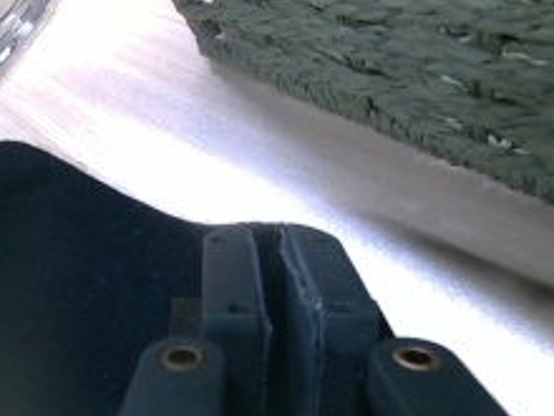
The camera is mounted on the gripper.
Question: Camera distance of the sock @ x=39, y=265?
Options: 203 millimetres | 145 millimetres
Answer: 145 millimetres

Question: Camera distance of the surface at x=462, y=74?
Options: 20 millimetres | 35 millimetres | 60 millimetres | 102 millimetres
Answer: 102 millimetres

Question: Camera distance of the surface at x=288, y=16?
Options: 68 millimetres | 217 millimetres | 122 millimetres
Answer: 122 millimetres

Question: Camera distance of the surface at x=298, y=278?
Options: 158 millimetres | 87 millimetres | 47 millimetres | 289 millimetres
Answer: 87 millimetres

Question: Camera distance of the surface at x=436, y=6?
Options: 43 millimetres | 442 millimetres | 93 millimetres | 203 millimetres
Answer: 93 millimetres

